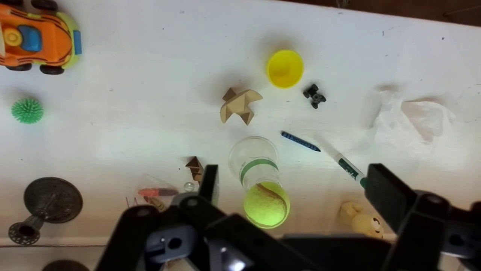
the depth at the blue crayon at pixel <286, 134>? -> Around 496 mm.
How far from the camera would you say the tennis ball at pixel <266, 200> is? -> 360 mm or so.
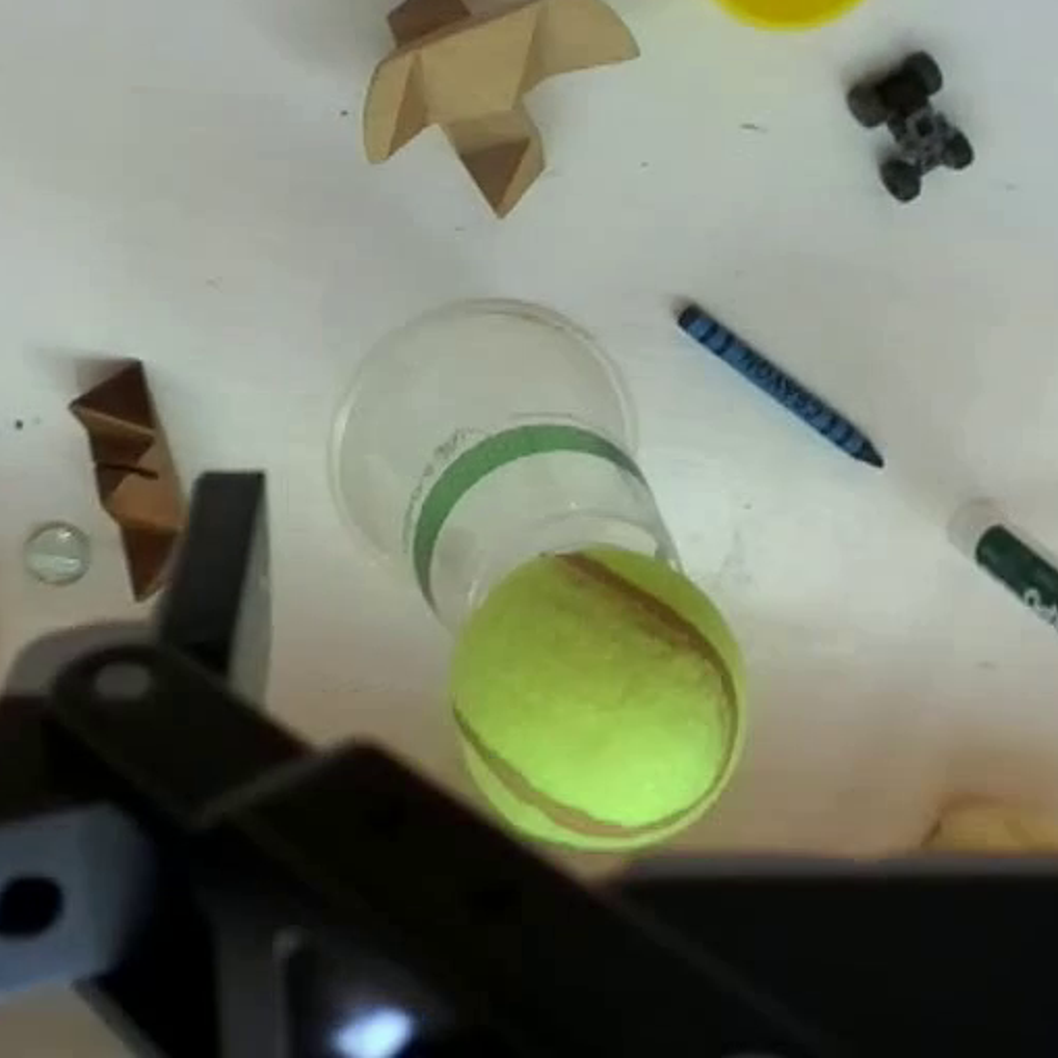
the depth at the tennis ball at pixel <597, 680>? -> Around 305 mm.
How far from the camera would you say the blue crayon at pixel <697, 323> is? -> 451 mm or so.
